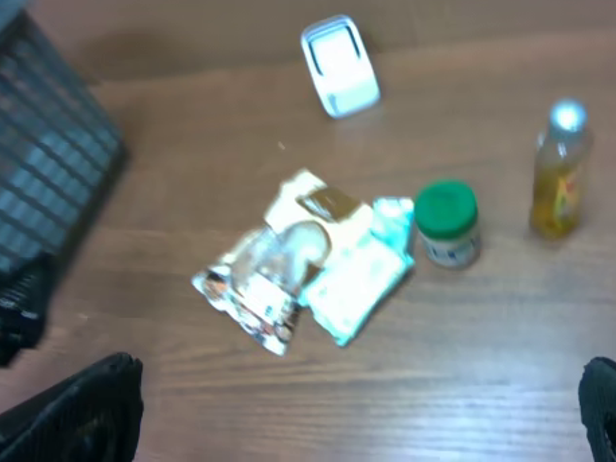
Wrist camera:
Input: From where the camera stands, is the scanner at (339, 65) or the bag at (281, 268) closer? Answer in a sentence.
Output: Looking at the scanner at (339, 65) and the bag at (281, 268), what sits nearer the lens is the bag.
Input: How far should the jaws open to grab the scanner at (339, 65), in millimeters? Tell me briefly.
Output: The scanner at (339, 65) measures 93 mm across.
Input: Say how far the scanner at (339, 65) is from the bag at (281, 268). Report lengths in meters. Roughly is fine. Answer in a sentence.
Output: The distance from the scanner at (339, 65) to the bag at (281, 268) is 0.32 m.
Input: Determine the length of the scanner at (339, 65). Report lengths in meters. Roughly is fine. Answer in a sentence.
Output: The physical length of the scanner at (339, 65) comes to roughly 0.15 m.
